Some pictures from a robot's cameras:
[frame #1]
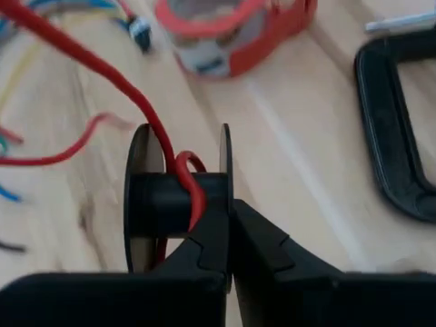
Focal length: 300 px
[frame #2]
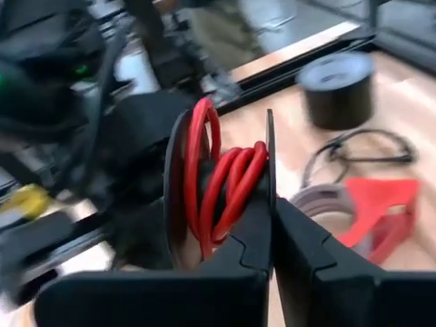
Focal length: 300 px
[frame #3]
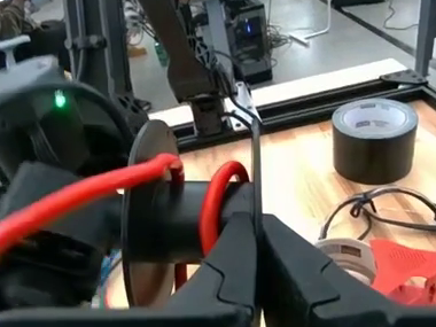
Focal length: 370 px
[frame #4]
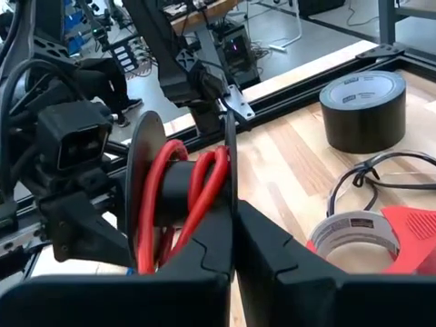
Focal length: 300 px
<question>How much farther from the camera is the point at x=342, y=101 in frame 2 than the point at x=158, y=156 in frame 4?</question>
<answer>0.267 m</answer>
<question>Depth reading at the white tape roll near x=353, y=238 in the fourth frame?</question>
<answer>Approximately 0.305 m</answer>
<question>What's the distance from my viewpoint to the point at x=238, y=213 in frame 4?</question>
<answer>Approximately 0.090 m</answer>
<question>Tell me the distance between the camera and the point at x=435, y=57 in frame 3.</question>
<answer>Approximately 2.422 m</answer>
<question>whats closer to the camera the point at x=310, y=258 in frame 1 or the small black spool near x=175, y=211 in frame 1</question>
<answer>The point at x=310, y=258 in frame 1</answer>
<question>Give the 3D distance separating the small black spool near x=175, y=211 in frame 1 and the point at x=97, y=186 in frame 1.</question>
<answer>Approximately 0.149 m</answer>
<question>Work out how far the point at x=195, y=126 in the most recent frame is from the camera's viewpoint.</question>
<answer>Approximately 0.617 m</answer>
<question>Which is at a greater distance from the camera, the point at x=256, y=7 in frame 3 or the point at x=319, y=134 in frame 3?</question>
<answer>The point at x=256, y=7 in frame 3</answer>
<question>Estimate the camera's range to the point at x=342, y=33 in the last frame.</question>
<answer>Approximately 2.851 m</answer>
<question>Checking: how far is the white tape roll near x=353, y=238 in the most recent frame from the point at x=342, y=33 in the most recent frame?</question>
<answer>Approximately 3.062 m</answer>
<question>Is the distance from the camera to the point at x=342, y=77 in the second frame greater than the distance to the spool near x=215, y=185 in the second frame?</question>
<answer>Yes</answer>
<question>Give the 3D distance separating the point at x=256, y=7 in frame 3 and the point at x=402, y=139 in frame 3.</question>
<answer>Approximately 2.309 m</answer>
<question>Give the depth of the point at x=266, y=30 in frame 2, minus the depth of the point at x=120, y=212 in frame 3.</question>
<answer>2.930 m</answer>
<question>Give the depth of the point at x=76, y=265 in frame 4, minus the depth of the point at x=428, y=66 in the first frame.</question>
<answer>0.207 m</answer>
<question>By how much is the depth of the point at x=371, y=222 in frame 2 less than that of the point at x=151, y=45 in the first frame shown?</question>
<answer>0.048 m</answer>
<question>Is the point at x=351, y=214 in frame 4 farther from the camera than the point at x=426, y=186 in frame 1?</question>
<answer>Yes</answer>
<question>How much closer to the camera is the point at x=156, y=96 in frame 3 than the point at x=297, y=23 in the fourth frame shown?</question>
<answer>0.837 m</answer>
